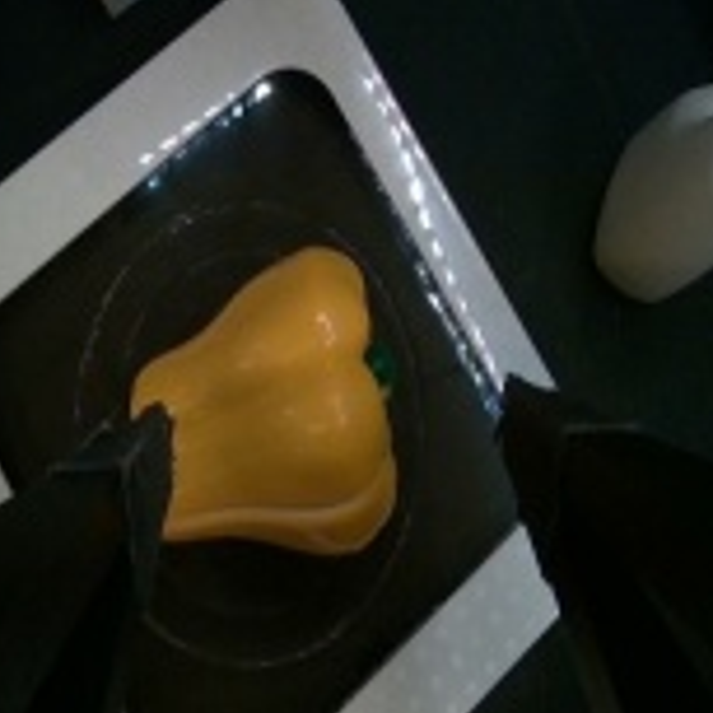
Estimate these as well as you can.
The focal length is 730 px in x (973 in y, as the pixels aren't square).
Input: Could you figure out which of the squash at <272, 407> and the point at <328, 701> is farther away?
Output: It's the point at <328, 701>.
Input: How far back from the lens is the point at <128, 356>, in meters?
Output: 0.216 meters, roughly.
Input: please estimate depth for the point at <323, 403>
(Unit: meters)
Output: Approximately 0.179 meters.
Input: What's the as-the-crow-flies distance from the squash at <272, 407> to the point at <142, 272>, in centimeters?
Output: I get 6.6 centimeters.
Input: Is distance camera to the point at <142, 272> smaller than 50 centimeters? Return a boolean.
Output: True
